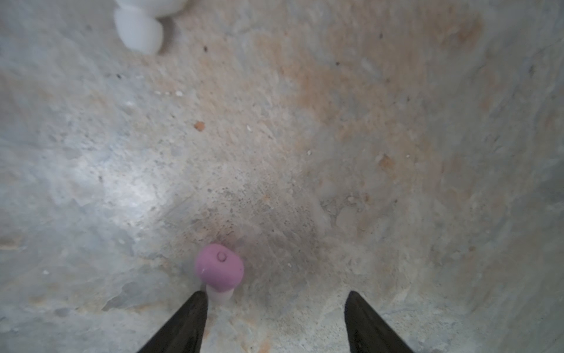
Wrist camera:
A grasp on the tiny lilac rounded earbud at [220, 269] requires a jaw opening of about 2 centimeters.
